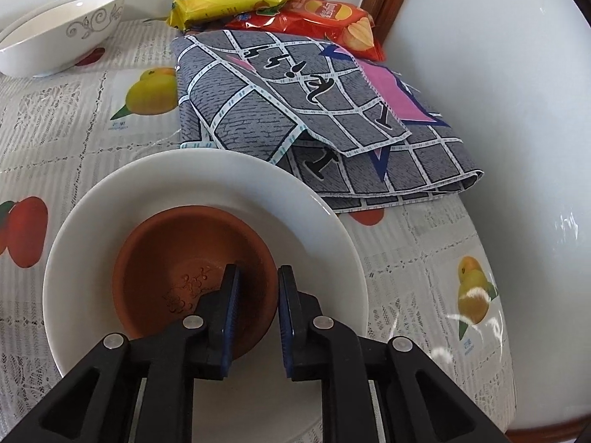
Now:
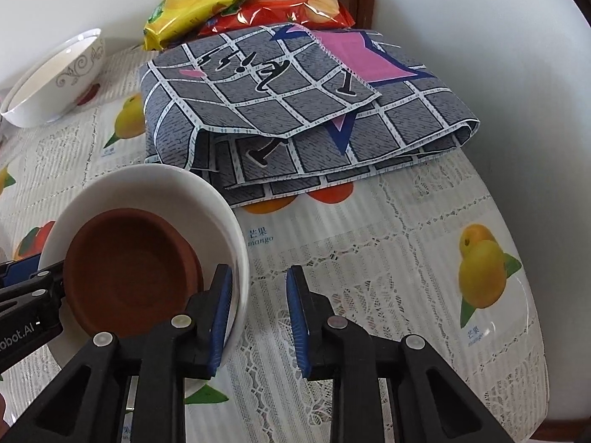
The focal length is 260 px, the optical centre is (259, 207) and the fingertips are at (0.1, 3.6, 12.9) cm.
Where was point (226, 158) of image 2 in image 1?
[286, 164]
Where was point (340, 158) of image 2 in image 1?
[380, 185]
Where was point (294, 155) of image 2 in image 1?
[344, 174]
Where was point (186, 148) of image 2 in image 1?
[276, 145]
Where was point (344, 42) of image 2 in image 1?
[379, 76]
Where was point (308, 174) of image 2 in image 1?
[356, 195]
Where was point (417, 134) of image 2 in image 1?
[440, 175]
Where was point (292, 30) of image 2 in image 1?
[338, 51]
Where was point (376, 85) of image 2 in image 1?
[406, 123]
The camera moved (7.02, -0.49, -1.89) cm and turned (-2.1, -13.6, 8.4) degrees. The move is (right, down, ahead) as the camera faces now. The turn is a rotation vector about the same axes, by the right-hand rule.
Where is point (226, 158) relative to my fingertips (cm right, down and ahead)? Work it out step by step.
Match in image 1: (286, 164)
Lens distortion: small
With the camera's turn undone = (286, 164) rotated by (2.1, 13.6, -8.4) degrees = (344, 143)
Parallax in x = 344 - 226 = 118 px
Pixels from centre = 344 - 259 = 85 px
Depth = (focal length · move right - pixels from centre · move ahead) / parallax = (260 · 7.02 - 85 · (-1.89)) / 118 = (1825.2 - (-160.65)) / 118 = 1985.85 / 118 = 16.8 cm
Right of the camera = (x - centre x) · depth / focal length = (226 - 259) · 16.8 / 260 = -2.1 cm
Down from the camera = (y - centre y) · depth / focal length = (158 - 207) · 16.8 / 260 = -3.2 cm
Offset = (right, down, depth) - fingertips = (-2.1, -3.2, 16.8) - (0.1, 3.6, 12.9) = (-2.2, -6.8, 3.9) cm
Between the fingers? no
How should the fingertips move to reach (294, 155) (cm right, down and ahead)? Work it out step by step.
Match in image 1: (344, 174)
Lens distortion: small
With the camera's turn undone = (344, 174) rotated by (2.1, 13.6, -8.4) degrees = (413, 141)
Parallax in x = 413 - 294 = 119 px
Pixels from centre = 413 - 259 = 154 px
Depth = (focal length · move right - pixels from centre · move ahead) / parallax = (260 · 7.02 - 154 · (-1.89)) / 119 = (1825.2 - (-291.06)) / 119 = 2116.26 / 119 = 17.8 cm
Right of the camera = (x - centre x) · depth / focal length = (294 - 259) · 17.8 / 260 = 2.4 cm
Down from the camera = (y - centre y) · depth / focal length = (155 - 207) · 17.8 / 260 = -3.6 cm
Offset = (right, down, depth) - fingertips = (2.4, -3.6, 17.8) - (0.1, 3.6, 12.9) = (2.3, -7.2, 4.9) cm
Between the fingers? no
